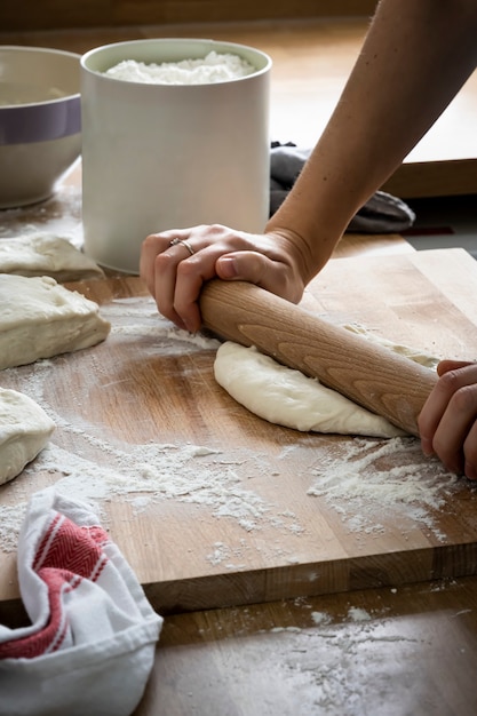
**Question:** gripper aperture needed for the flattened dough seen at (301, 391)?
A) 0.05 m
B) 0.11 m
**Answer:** B) 0.11 m

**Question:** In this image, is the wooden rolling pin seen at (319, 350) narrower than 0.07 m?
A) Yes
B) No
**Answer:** A) Yes

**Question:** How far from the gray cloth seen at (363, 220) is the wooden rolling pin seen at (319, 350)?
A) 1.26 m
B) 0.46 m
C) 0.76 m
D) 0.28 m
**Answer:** B) 0.46 m

